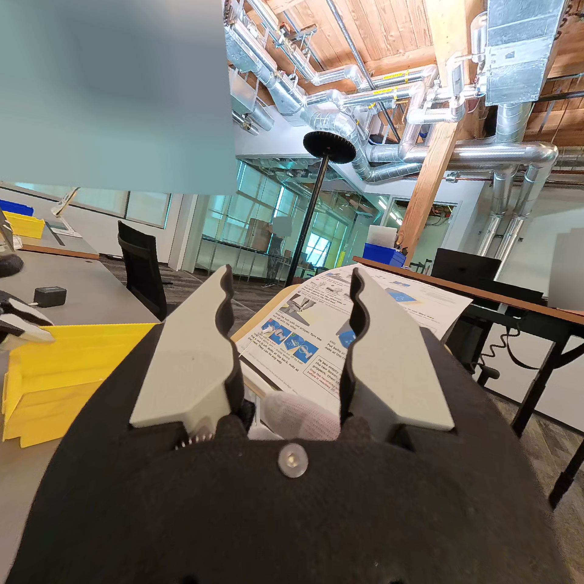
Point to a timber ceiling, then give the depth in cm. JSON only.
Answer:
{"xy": [395, 31], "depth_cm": 244.7}

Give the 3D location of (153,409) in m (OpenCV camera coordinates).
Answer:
(-0.035, 0.030, 0.062)

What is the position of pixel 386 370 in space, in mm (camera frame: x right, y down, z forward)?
(28, 23, 73)

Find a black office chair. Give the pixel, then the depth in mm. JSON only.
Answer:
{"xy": [142, 268], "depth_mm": 1272}

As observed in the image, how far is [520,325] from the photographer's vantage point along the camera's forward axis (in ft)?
3.801

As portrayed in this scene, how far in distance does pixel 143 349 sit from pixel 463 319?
2.078 meters

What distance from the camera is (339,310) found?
46.1cm

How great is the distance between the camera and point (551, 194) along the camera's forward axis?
3247 mm

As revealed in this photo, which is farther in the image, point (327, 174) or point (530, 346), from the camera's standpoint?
point (327, 174)

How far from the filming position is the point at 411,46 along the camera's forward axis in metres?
2.540

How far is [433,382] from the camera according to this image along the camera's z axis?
7.0 centimetres

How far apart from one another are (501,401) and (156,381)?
4.642m

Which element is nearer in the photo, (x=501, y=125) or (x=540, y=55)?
(x=540, y=55)

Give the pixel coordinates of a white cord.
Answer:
(34, 304)

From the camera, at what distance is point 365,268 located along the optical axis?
2.051 feet

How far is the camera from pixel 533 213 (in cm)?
333.6

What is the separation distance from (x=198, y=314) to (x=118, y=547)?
6.4cm

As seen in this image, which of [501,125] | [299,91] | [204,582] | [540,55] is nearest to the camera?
[204,582]

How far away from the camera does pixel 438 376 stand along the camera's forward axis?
7.2 cm

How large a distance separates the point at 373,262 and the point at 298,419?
1.398m
